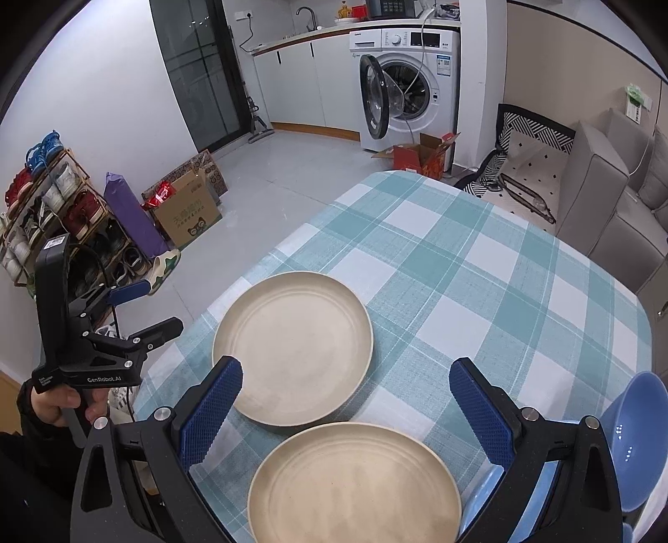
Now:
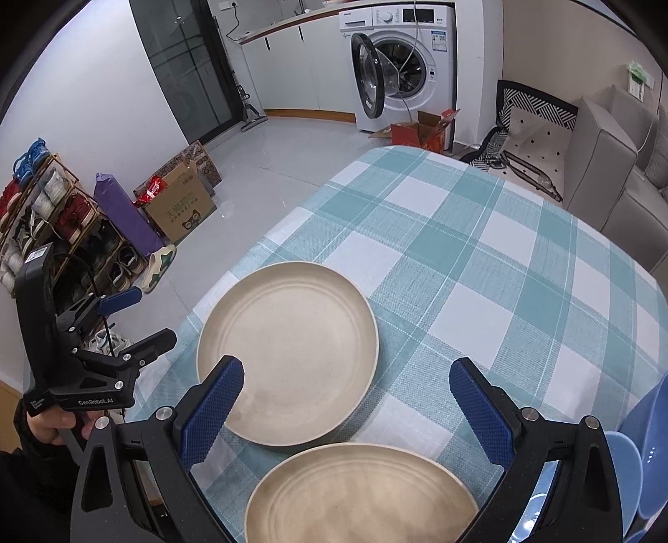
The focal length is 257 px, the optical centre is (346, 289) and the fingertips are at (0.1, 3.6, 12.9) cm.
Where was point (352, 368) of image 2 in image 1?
[348, 363]
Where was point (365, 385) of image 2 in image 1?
[359, 378]
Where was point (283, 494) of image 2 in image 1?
[283, 471]
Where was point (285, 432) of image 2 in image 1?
[288, 415]
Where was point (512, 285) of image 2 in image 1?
[492, 299]
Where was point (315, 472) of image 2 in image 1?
[313, 450]
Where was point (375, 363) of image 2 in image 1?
[369, 360]
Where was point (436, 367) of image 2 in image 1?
[421, 365]
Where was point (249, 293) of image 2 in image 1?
[260, 297]
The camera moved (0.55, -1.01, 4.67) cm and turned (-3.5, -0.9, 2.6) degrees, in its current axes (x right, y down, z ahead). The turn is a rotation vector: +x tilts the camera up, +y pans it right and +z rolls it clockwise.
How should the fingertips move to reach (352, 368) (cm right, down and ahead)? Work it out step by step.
Match in image 1: (348, 363)
Lens distortion: small
Without the rotation = (348, 363) rotated by (3.5, 0.9, -2.6) degrees = (355, 346)
Shift in y = 346 − 368 = -22 px
Pixels from centre = 346 − 289 = 57 px
Depth = (focal length × move down − pixels from centre × move ahead) / shift = (257 × (-1.01) − 57 × 4.67) / (-22) = (-259.57 − 266.19) / (-22) = -525.76 / (-22) = 23.9 cm
Right of the camera ≈ 0.6 cm
Down from the camera ≈ 7.6 cm
Offset = (right, down, depth) − fingertips = (0.6, 7.6, 23.9) − (0.1, 3.6, 12.9) = (0.5, 4.0, 11.0) cm
Would closing now pinch that exact spot? no
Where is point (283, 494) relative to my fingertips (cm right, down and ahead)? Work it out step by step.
Match in image 1: (283, 471)
Lens distortion: too large to triangulate
Estimated depth ≈ 17.3 cm
Right of the camera ≈ -5.8 cm
Down from the camera ≈ 18.8 cm
Offset = (right, down, depth) − fingertips = (-5.8, 18.8, 17.3) − (0.1, 3.6, 12.9) = (-5.9, 15.2, 4.4) cm
Would closing now pinch that exact spot? no
